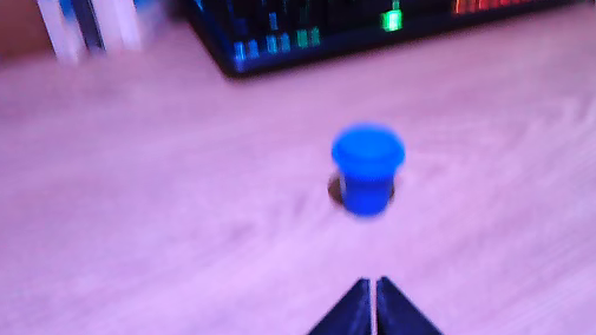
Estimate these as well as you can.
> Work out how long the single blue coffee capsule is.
1.9 inches
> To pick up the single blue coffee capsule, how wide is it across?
1.1 inches
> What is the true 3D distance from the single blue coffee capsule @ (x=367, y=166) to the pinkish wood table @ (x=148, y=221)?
4.7 inches
